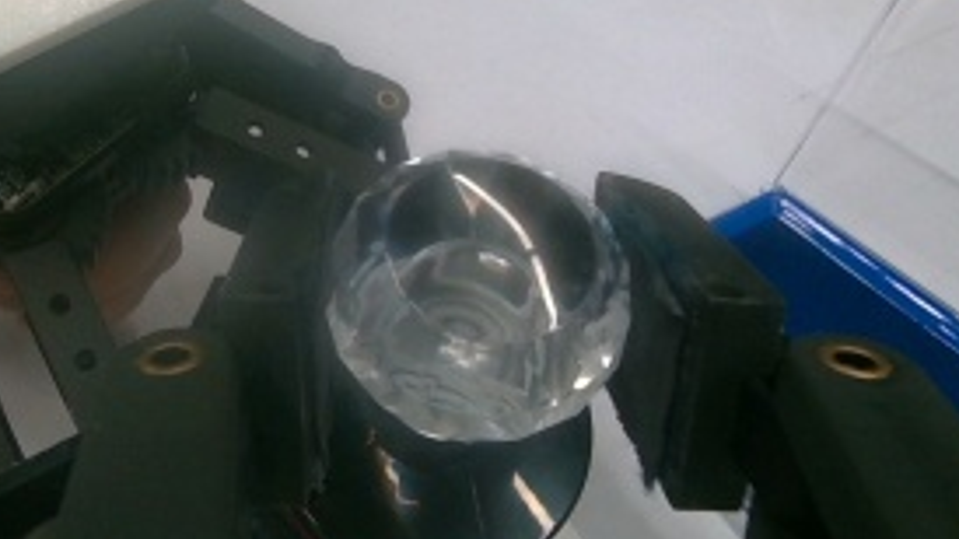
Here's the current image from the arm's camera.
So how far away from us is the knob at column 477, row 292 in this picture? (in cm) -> 8.5 cm.
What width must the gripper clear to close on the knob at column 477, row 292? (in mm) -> 34 mm.
